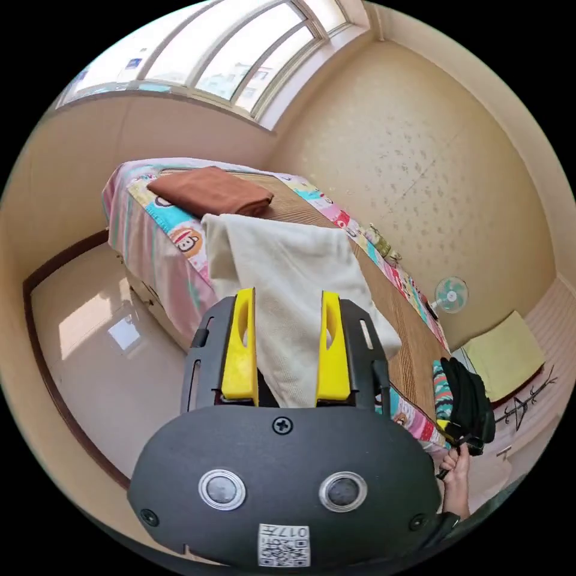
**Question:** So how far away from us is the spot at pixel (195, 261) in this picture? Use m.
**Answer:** About 0.281 m

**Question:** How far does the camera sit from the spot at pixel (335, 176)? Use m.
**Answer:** About 1.389 m

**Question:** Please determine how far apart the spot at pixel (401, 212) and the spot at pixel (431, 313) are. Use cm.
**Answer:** About 102.7 cm

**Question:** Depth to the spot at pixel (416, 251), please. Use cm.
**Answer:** About 138.3 cm

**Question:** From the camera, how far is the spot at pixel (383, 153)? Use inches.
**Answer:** About 42.6 in

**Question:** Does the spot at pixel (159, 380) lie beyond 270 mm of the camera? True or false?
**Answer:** True

